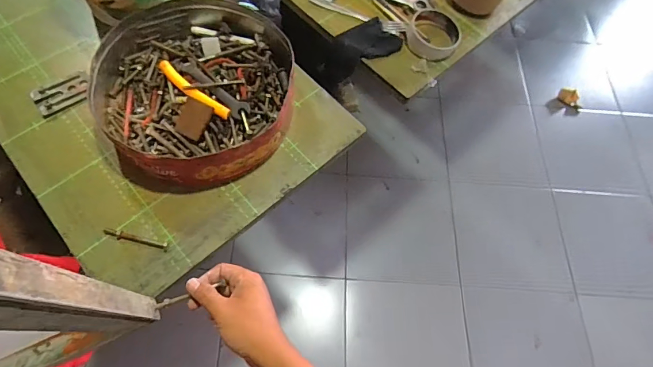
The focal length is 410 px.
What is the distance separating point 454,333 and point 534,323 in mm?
419

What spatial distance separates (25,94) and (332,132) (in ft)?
1.455

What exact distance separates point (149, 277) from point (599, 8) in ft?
7.778

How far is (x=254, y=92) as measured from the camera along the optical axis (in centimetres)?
55.6

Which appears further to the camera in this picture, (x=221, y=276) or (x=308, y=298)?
(x=308, y=298)

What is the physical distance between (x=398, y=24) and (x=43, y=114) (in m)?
0.544

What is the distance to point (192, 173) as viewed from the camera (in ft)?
1.597

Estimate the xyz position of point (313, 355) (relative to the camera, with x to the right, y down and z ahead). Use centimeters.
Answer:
(-4.5, 56.1, 134.2)

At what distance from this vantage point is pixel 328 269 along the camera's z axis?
4.638 feet

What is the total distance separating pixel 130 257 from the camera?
1.576 feet

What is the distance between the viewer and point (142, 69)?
22.19 inches

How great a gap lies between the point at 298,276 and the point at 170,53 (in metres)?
0.993

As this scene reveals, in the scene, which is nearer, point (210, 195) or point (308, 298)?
point (210, 195)

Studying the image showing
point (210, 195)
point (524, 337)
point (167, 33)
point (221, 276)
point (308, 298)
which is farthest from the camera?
point (524, 337)

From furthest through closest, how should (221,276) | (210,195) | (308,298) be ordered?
(308,298) → (210,195) → (221,276)

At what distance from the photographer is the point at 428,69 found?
2.104ft

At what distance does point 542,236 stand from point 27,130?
1.612 meters

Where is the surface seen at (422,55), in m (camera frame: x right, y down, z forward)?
(0.153, -0.206, 0.655)

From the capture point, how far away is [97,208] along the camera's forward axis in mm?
501

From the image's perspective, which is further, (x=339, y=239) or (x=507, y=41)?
(x=507, y=41)

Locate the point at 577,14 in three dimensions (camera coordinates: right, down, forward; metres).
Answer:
(1.264, -0.854, 2.099)

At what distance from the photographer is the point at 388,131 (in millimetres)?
1658

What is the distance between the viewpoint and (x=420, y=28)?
2.155ft
